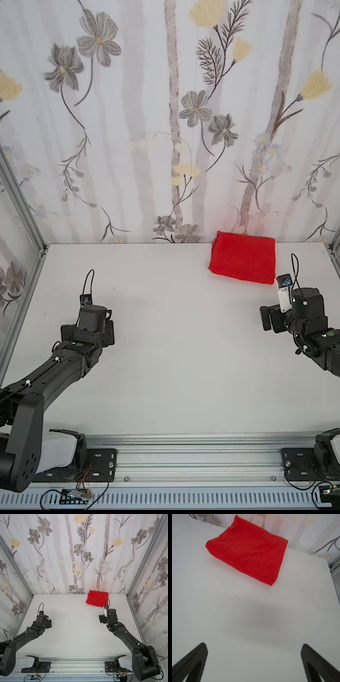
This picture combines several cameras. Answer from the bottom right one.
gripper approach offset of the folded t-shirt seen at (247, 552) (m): 0.287
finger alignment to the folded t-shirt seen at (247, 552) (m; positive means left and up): (+0.016, +0.072)
